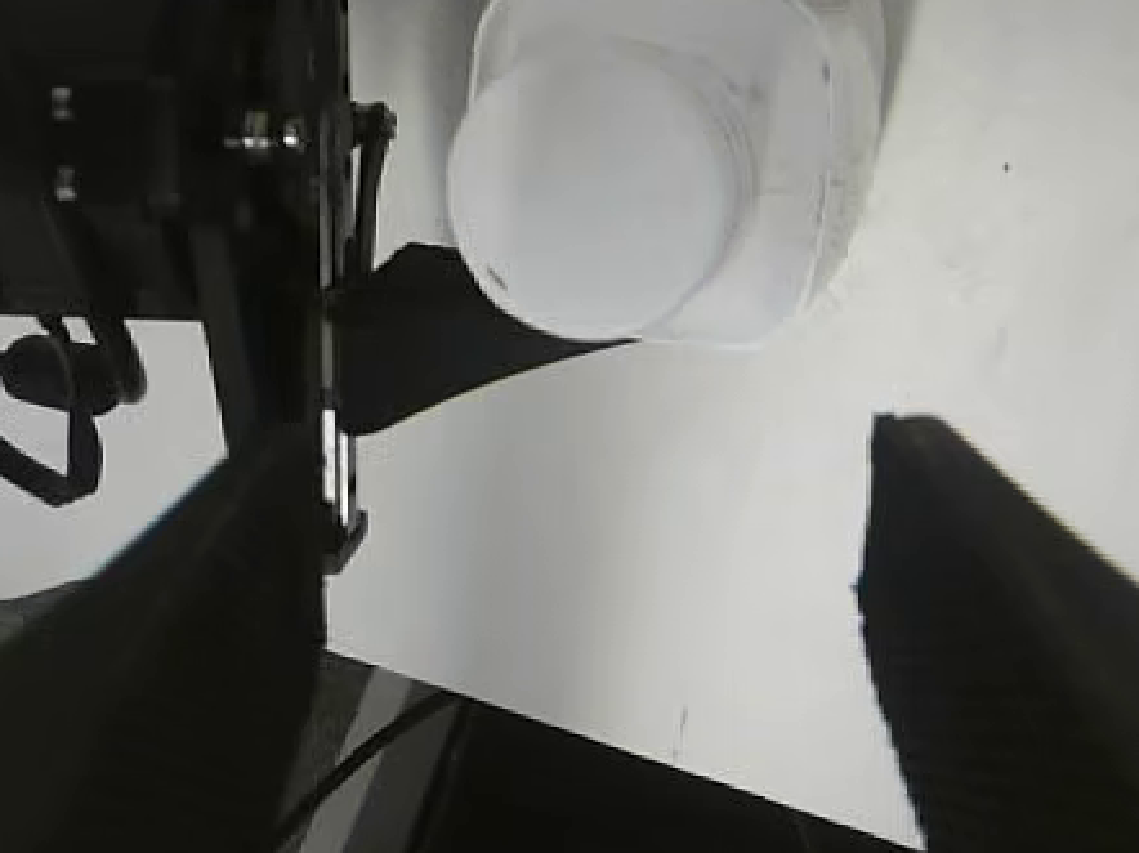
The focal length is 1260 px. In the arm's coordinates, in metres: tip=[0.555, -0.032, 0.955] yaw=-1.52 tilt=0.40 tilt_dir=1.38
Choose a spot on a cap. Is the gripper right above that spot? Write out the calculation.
Cap: pixel (596, 179)
Where the gripper would land: (784, 259)
Offset right in the picture ≈ -0.020 m
Offset up in the picture ≈ 0.017 m
Picture right, in the arm's axes = (cos(yaw), sin(yaw)) = (cos(-1.52), sin(-1.52)) = (0.051, -0.999)
Picture up, in the arm's axes = (-sin(yaw), cos(yaw)) = (0.999, 0.051)
Move = offset right × picture right + offset up × picture up = -0.020 × (0.051, -0.999) + 0.017 × (0.999, 0.051) = (0.016, 0.021) m
Target = tip + move = (0.555, -0.032) + (0.016, 0.021) = (0.571, -0.011) m
Distance to move = √(0.016² + 0.021²) = 0.026 m
Lined up (within 0.02 m)? 0.026 ≥ 0.02, so no
